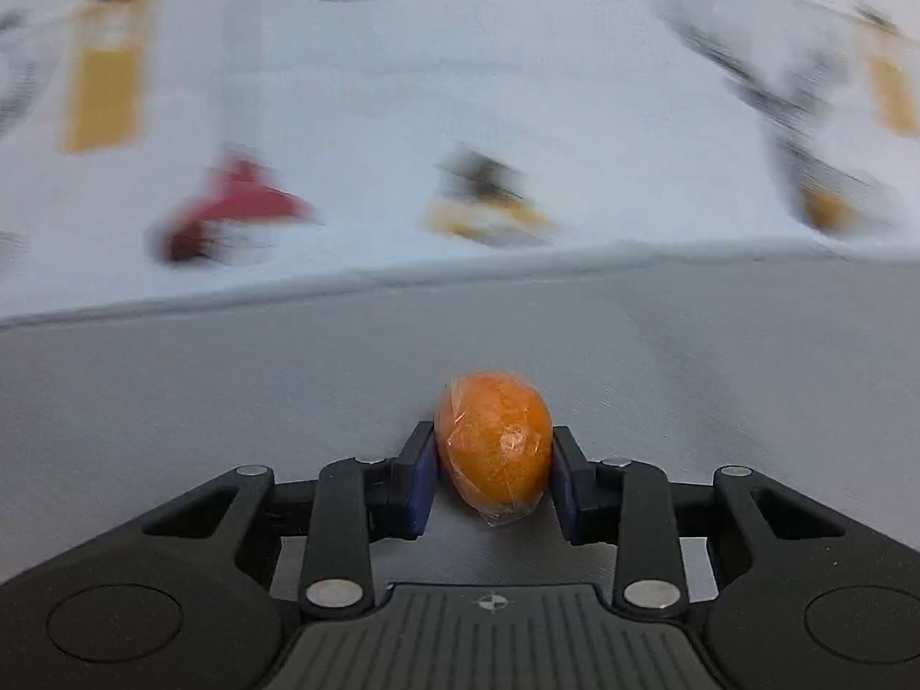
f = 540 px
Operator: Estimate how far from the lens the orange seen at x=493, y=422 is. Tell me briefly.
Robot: Maybe 5.0 inches.
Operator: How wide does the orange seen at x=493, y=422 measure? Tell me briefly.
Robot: Something like 1.1 inches.
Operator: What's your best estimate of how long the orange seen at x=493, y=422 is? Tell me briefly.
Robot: I'd say 1.5 inches.
